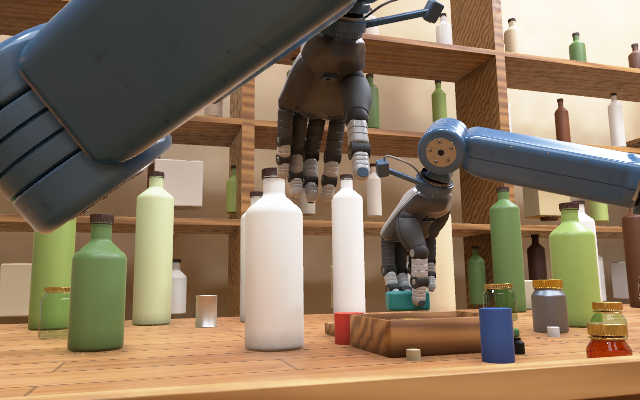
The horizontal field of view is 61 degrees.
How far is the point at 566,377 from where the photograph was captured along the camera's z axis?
63.1 cm

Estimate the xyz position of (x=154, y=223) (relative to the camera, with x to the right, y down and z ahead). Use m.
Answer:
(-0.509, 0.072, 1.658)

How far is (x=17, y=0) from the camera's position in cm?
233.9

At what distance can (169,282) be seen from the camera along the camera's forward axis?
5.486 ft

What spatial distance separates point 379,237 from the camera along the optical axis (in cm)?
340.5

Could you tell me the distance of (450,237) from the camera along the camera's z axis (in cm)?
192.1

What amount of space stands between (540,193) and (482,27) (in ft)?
3.316

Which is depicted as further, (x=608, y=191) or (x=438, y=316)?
(x=438, y=316)

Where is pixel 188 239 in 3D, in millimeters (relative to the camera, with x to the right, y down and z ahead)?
(-746, 224, 3061)

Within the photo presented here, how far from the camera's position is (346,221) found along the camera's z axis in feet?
6.070

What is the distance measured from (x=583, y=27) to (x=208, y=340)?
4.101 metres

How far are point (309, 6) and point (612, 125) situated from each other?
12.018 feet

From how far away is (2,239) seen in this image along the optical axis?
278.8cm

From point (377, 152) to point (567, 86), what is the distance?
1411 millimetres

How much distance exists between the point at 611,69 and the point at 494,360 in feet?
9.892

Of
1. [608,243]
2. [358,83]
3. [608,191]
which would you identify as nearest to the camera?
[358,83]

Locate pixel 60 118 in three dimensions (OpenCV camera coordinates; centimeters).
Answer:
(-15.3, -4.8, 31.7)

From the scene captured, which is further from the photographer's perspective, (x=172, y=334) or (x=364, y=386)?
(x=172, y=334)

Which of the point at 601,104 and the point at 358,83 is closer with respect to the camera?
the point at 358,83

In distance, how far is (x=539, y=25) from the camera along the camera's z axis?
404.2 centimetres

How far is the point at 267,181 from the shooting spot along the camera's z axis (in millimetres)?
1032

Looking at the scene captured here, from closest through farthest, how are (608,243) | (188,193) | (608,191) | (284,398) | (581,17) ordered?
1. (284,398)
2. (608,191)
3. (188,193)
4. (608,243)
5. (581,17)

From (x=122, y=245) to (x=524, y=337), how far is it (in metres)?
2.362
